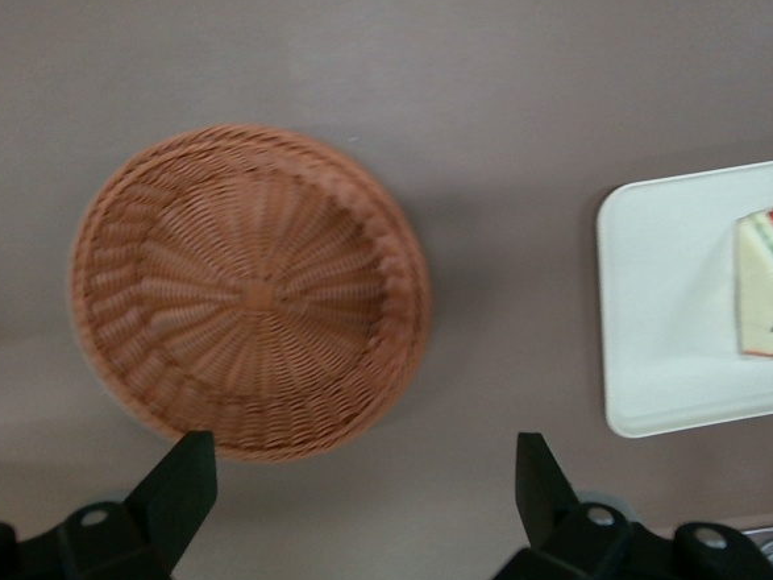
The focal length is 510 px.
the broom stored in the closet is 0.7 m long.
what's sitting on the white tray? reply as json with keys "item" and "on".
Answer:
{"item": "pale block-like object with a bit of red and green", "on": "white tray"}
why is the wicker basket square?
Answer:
it isn't square, the wicker basket is round.
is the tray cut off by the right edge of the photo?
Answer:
yes, the tray runs past the right edge of the photo.
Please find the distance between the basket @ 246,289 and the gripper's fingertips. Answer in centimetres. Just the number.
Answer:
32.6
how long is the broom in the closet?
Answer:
the broom is 0.7 m long.
